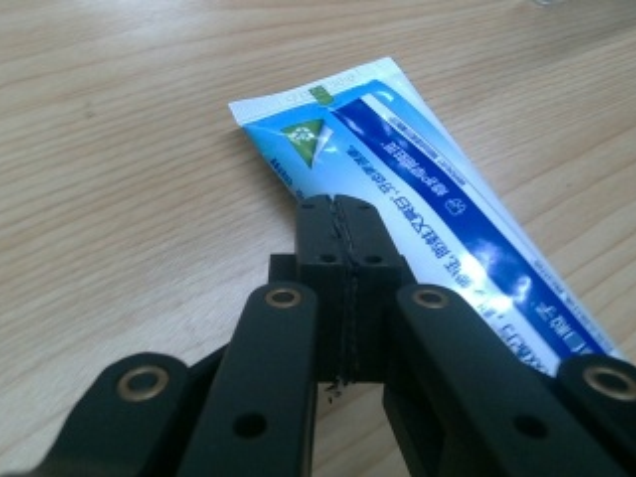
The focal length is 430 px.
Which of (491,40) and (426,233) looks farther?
(491,40)

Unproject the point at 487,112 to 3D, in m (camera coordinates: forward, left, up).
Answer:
(0.153, -0.060, 0.044)

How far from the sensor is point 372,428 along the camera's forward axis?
10.8 centimetres

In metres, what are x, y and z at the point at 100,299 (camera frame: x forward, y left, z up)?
(0.110, 0.057, -0.016)

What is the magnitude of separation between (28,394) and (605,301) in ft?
0.522

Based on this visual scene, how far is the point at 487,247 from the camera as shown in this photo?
0.352 ft

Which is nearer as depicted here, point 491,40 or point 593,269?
point 593,269

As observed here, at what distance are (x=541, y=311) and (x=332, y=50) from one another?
10.9 centimetres

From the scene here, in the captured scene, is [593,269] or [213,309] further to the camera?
[593,269]

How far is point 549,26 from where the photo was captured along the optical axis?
0.575 feet

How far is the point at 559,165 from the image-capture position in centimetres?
14.8

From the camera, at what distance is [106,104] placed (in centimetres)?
13.2

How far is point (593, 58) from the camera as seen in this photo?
0.172 metres

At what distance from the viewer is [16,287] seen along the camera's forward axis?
0.354 ft

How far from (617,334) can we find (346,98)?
0.105 metres

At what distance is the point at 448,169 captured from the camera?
0.394 feet
